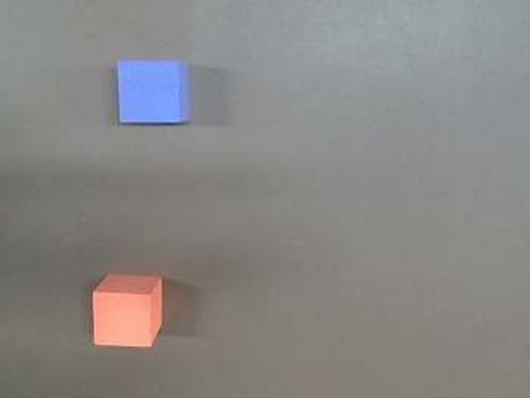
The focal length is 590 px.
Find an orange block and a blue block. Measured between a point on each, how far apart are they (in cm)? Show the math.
Orange block: pixel (128, 303), depth ≈ 62.3 cm
Blue block: pixel (155, 87), depth ≈ 56.9 cm
Offset in the image plane ≈ 22.2 cm
Depth offset = 62.3 − 56.9 = 5.4 cm
Total distance = √(offset in the image plane² + depth offset²) = √(22.2² + 5.4²) = 22.8 cm
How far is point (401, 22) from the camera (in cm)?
61.4
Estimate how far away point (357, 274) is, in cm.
67.4
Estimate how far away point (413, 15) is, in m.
0.61
